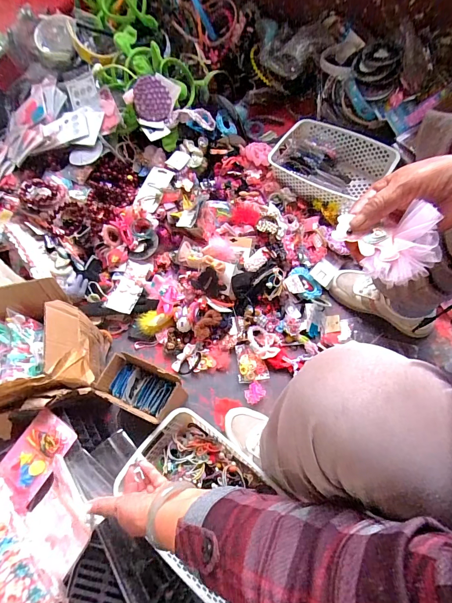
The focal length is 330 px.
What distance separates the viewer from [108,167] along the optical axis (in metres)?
0.896

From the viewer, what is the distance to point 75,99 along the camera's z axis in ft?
3.016

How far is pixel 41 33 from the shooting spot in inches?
40.00

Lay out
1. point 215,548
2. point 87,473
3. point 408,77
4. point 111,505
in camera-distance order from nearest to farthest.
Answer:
point 215,548, point 111,505, point 87,473, point 408,77

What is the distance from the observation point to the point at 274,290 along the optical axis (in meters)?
0.753

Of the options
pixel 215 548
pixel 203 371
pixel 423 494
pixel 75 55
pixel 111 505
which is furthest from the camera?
pixel 75 55

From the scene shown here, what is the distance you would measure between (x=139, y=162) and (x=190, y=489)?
0.841 metres

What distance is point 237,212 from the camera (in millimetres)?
817

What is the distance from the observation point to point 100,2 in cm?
103.1

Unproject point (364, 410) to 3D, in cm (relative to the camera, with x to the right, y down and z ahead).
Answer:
(10.2, 8.0, 24.3)

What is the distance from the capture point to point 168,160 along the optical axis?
0.902 metres

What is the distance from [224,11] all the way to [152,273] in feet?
2.867

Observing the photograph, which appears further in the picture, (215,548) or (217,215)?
(217,215)

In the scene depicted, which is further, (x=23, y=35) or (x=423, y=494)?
(x=23, y=35)

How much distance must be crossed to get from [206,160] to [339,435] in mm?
885

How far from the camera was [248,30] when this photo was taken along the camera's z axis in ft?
3.312

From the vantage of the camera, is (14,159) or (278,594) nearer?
(278,594)

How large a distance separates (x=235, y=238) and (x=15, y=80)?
0.947 metres

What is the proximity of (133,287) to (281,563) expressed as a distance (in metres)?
0.660

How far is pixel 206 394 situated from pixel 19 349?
372 mm

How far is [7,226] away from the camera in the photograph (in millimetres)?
810

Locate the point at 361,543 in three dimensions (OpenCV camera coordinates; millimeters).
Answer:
(91, 162, 220)

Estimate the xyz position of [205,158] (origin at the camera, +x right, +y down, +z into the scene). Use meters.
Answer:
(-0.059, -0.415, 0.956)
